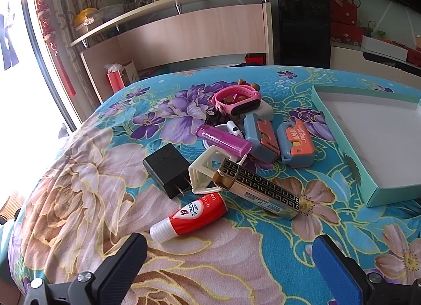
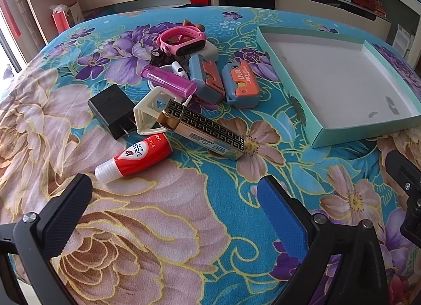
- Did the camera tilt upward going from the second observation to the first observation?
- Yes.
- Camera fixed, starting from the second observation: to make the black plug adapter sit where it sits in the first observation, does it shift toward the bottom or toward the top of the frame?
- Toward the bottom.
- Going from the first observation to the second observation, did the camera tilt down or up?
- Down.
